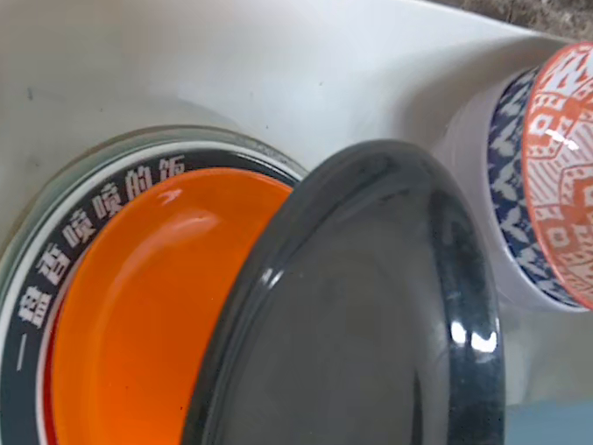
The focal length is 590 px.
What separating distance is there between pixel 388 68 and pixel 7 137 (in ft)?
0.622

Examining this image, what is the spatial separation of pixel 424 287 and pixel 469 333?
2.7 centimetres

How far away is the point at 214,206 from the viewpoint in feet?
0.760

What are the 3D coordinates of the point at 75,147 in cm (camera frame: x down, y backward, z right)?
(-3.0, -23.9, -9.5)

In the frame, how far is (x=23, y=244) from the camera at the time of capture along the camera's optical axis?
0.189 meters

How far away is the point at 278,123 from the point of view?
1.000 feet

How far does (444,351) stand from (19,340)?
0.440 feet

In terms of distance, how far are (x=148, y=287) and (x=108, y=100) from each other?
0.088 metres

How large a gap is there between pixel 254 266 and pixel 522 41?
0.248 metres

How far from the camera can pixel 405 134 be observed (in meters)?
0.362

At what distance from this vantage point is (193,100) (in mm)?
278

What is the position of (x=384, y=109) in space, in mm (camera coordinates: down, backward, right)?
(-58, -343, 44)

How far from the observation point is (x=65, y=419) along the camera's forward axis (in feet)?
0.611

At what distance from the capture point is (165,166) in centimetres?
22.6

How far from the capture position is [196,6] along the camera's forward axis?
22.8cm

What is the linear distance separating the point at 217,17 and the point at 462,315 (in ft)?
0.458

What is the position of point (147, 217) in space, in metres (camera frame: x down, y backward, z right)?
(-0.002, -0.215, -0.057)

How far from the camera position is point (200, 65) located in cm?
26.9
